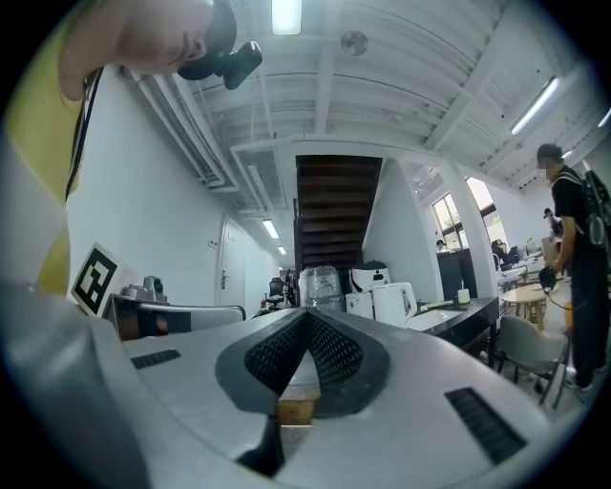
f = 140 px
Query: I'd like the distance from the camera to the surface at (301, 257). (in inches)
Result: 120.4in
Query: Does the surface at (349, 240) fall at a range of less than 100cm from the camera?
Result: No
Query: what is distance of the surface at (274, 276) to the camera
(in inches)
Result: 198.0in
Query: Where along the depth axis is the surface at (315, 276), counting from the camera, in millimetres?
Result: 2039mm
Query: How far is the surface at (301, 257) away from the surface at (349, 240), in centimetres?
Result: 108.1cm
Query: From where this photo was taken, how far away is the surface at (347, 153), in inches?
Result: 66.0in
